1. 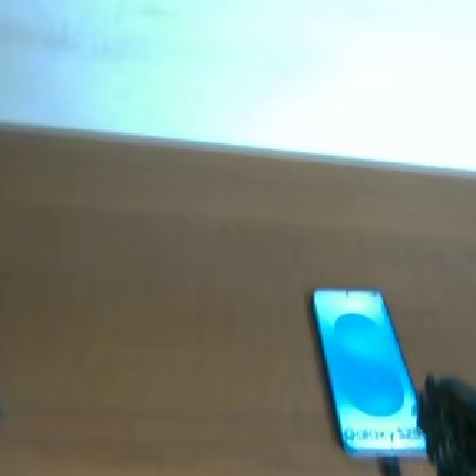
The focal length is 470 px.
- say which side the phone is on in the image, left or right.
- right
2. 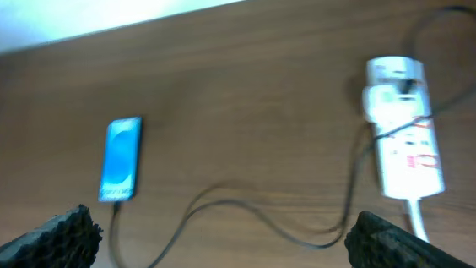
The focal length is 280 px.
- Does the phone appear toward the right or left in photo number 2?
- left
